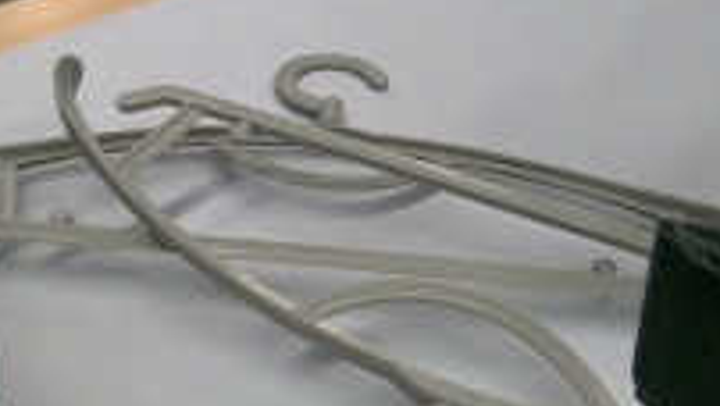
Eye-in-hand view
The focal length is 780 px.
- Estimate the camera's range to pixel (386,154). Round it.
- 35 cm
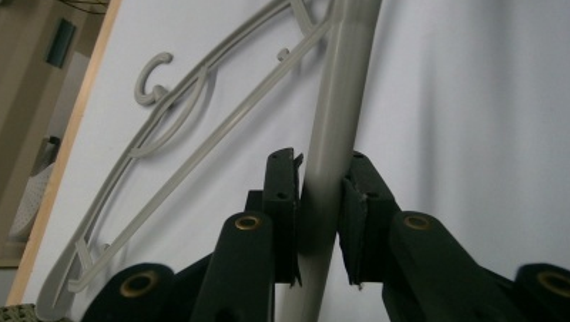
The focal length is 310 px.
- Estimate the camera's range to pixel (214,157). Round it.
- 26 cm
